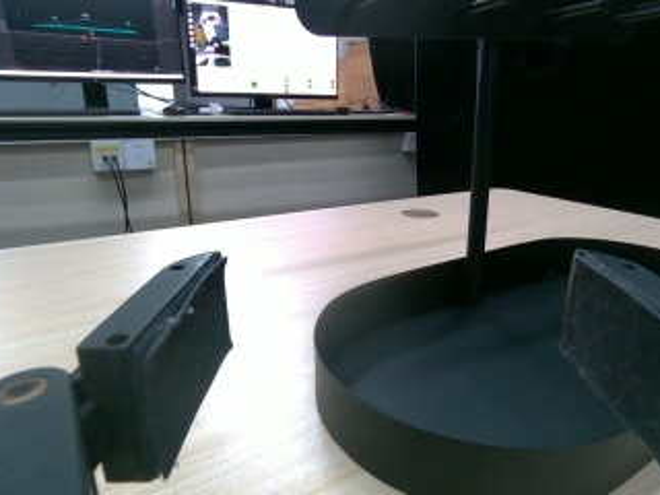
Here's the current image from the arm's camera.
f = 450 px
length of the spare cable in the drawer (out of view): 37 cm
nearer the camera? the spot at (405,283) or the tray at (411,442)
the tray at (411,442)
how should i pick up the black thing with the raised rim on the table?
open the jaws around its thin rim, close gently and lift slowly so it doesn't tip.
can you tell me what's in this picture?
two dark gripper jaws are over a light wood table with a black tray-like base and upright pole, and there are two monitors on a desk behind.
Say how much deeper the spot at (91,322) sits than the spot at (415,390). In m, please.
0.077 meters
Depth reading at the spot at (248,77) in m?
1.314 meters
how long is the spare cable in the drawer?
it's 37 cm
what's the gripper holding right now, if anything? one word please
nothing
How far does the spot at (133,81) lie from the point of view of this shot in m?
1.221 meters
